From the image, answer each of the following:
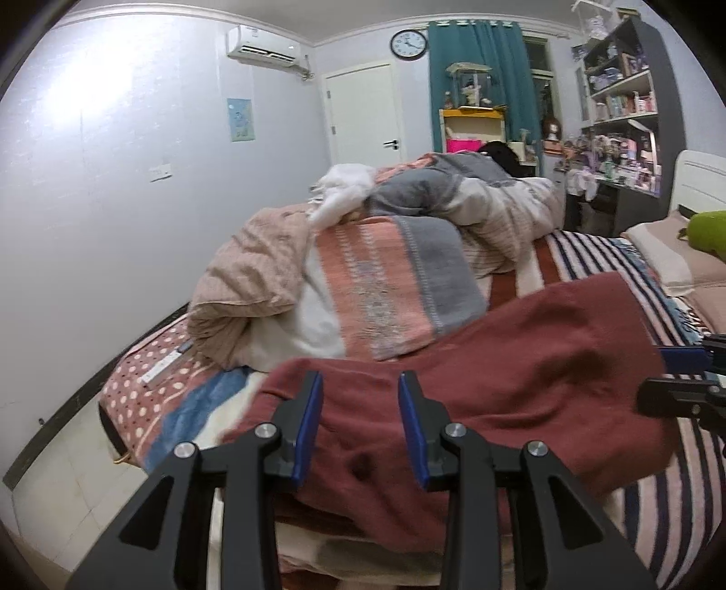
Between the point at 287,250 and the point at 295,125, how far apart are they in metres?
2.737

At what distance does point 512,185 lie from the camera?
847mm

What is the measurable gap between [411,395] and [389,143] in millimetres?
3237

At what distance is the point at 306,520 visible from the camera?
0.408ft

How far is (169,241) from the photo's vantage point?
5.009ft

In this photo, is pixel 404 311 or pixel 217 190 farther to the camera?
pixel 217 190

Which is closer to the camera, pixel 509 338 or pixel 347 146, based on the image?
pixel 509 338

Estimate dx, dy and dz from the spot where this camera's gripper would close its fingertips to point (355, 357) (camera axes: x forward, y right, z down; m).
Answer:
(0.309, -0.009, 0.047)

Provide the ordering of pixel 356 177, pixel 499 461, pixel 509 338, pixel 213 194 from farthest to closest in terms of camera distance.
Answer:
pixel 213 194 > pixel 356 177 > pixel 509 338 > pixel 499 461

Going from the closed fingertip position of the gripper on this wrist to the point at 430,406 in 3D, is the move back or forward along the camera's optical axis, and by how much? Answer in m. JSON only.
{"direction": "back", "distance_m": 0.037}

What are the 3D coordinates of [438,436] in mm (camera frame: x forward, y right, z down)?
(77, 24, 41)

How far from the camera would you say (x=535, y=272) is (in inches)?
27.90

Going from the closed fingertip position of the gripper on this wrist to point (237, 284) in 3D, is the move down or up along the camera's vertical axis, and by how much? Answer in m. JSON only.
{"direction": "up", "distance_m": 0.068}

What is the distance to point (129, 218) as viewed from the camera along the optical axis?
120.8 cm

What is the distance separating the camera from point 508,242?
0.643 meters

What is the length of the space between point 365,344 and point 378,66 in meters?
3.270

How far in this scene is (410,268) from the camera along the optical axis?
0.493 m

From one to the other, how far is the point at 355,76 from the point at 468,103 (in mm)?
1347

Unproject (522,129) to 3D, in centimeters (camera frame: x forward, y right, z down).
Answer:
(195.7, 156.2, -171.2)

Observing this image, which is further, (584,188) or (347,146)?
(347,146)

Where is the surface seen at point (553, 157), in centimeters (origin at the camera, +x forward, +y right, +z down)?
(203.1, 196.8, -151.1)

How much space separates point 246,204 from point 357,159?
60.63 inches

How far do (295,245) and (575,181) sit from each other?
2177 mm

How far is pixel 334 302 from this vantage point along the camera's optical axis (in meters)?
0.463

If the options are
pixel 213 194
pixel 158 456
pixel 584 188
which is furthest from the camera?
pixel 213 194

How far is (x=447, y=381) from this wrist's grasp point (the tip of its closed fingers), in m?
0.082

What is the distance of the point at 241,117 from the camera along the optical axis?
1.815 m
